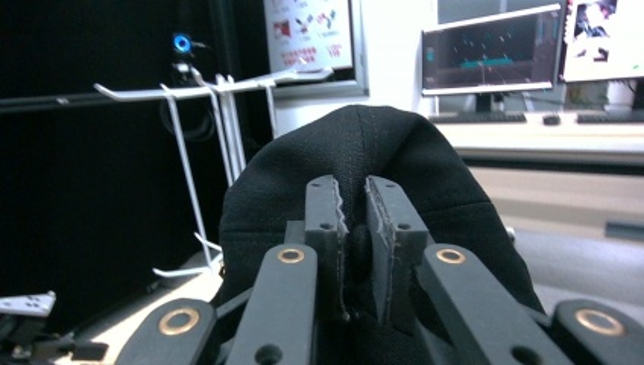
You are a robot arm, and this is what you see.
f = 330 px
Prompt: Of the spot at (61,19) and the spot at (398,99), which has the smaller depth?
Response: the spot at (61,19)

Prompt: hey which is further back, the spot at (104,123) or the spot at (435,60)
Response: the spot at (435,60)

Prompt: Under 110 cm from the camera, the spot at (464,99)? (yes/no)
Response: no

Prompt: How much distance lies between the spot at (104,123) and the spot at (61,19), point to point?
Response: 35 cm

